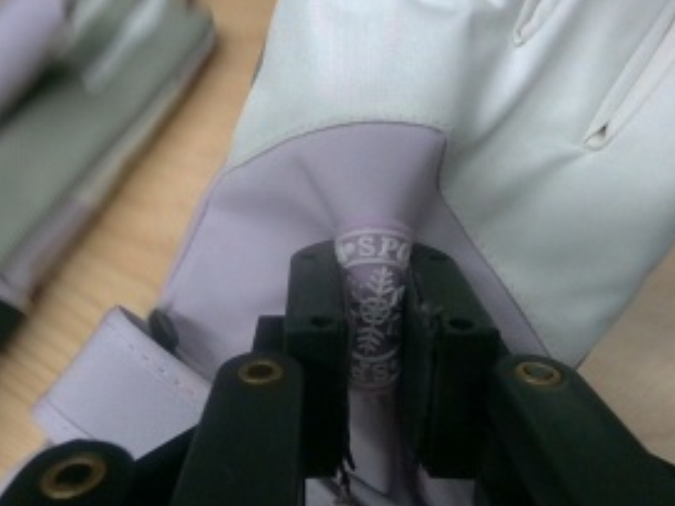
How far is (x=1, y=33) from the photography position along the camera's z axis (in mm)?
185

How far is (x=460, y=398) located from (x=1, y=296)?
162 mm

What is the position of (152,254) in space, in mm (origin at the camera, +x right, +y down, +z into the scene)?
(-69, 1, 199)

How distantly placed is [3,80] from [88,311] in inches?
3.45

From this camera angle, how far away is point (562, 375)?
0.232 feet

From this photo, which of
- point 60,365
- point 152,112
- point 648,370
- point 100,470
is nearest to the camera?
point 100,470

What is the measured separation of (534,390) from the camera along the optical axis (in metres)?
0.068

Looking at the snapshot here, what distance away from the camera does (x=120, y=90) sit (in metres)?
0.210

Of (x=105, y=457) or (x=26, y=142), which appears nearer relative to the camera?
(x=105, y=457)

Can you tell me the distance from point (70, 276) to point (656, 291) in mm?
203

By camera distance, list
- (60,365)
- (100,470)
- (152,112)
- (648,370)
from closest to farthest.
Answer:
(100,470) < (648,370) < (60,365) < (152,112)

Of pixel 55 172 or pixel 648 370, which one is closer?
pixel 648 370

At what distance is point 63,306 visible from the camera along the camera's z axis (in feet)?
0.641

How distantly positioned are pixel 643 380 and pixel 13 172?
8.62 inches

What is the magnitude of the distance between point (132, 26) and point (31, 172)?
8.0cm

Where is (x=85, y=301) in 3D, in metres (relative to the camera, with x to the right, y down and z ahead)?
(-0.093, 0.018, 0.195)

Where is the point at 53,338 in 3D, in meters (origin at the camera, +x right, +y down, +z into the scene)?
(-0.103, 0.031, 0.190)

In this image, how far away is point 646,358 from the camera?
0.541 ft

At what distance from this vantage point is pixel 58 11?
0.613 ft

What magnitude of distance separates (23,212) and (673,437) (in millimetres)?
216

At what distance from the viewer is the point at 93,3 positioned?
0.236 meters

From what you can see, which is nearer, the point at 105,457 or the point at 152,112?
the point at 105,457

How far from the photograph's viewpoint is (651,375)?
0.533ft
